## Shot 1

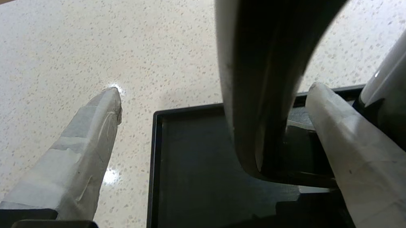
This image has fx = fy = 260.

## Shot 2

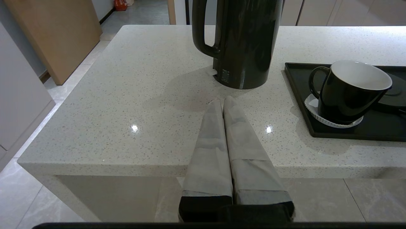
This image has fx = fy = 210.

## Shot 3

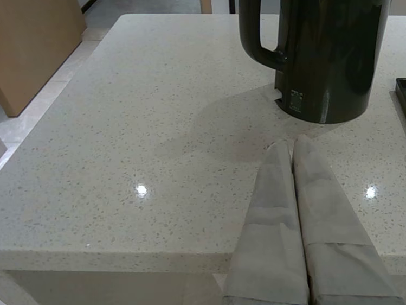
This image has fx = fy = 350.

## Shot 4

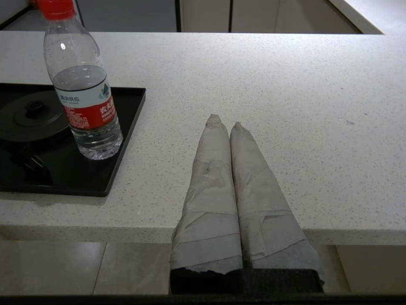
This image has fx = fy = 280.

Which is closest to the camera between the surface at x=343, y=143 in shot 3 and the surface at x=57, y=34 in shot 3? surface at x=343, y=143 in shot 3
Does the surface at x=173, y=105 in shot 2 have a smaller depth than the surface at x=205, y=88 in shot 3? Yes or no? yes
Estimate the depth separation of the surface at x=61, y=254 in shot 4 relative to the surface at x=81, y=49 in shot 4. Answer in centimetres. 82.4
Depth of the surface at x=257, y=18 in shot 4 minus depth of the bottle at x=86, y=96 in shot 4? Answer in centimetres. 155.9
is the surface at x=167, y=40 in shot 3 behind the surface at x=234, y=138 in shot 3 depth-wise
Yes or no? yes
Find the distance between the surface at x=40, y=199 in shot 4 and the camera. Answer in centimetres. 35.5
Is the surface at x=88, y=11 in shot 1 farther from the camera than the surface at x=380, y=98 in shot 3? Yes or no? no
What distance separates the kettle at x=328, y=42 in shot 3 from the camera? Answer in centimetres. 40.1
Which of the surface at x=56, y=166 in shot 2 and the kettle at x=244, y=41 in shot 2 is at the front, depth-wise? surface at x=56, y=166 in shot 2
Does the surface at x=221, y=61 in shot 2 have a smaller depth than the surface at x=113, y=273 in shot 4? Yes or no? yes
